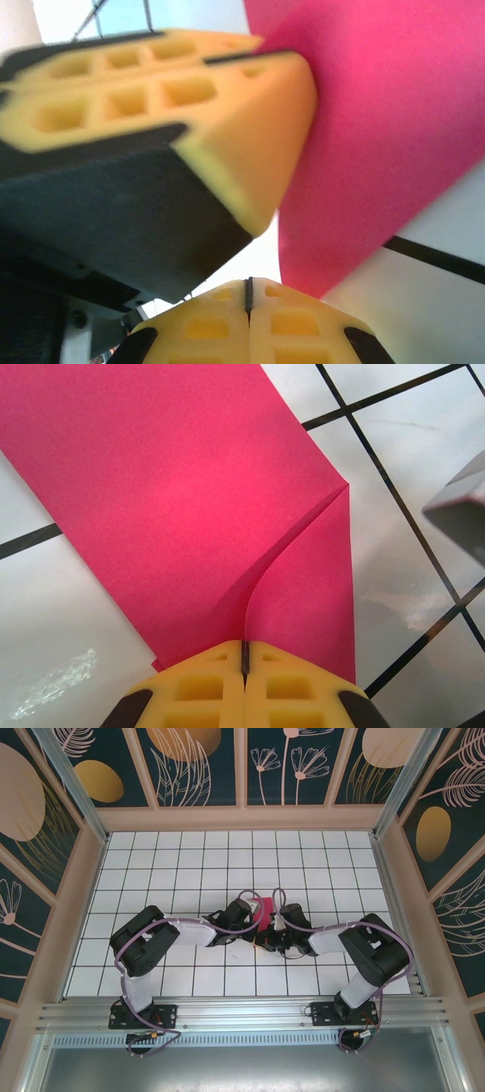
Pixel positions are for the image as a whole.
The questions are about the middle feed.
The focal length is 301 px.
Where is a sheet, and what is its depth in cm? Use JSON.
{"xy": [189, 501], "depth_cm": 10.2}
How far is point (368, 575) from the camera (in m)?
0.119
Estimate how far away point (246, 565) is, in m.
0.103
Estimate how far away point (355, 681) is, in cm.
10.8
